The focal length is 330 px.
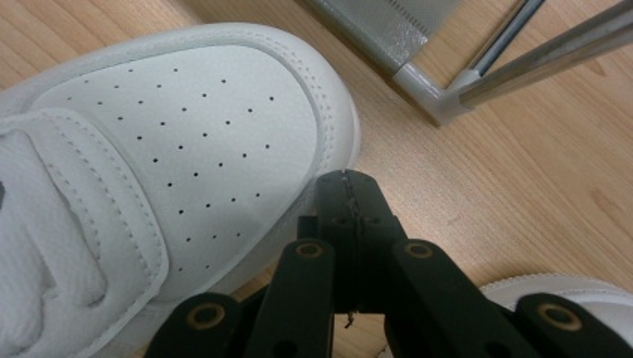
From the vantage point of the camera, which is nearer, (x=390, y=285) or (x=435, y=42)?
(x=390, y=285)

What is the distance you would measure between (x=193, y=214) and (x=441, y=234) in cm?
11.9

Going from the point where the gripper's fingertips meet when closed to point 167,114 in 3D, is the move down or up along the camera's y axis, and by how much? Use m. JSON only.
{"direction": "up", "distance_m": 0.027}

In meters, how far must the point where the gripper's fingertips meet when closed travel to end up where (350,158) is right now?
0.016

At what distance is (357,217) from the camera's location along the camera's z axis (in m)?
0.083

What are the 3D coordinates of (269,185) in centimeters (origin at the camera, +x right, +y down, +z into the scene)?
(-1.5, 0.2, 10.6)

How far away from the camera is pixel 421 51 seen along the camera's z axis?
0.162 metres

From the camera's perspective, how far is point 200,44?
11.4 cm

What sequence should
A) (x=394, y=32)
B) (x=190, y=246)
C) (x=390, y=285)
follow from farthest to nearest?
(x=394, y=32) > (x=190, y=246) > (x=390, y=285)

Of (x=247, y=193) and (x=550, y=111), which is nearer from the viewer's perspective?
(x=247, y=193)

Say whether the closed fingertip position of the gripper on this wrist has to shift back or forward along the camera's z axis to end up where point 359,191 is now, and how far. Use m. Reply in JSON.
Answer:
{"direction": "back", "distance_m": 0.018}

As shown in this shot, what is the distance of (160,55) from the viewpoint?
0.112m

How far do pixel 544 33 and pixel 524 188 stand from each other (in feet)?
0.273

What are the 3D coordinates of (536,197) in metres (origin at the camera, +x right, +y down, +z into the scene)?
(0.115, 0.010, 0.168)

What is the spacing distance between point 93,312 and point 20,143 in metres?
0.047

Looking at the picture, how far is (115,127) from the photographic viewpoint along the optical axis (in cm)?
9.5

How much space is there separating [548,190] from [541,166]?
0.043 feet

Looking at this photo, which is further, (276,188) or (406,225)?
(406,225)

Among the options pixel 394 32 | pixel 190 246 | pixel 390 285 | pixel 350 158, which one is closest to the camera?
pixel 390 285

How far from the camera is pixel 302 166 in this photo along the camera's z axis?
0.109 meters

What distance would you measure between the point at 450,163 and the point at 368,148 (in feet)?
0.140

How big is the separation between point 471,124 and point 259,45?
112 mm

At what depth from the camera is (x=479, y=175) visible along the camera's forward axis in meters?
0.164

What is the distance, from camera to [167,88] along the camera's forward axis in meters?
0.104

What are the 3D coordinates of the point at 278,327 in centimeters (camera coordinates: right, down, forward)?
(-0.6, 2.3, 5.1)

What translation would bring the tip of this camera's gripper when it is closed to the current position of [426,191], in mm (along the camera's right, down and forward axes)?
(46, 0, 48)

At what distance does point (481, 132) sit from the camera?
16.5 cm
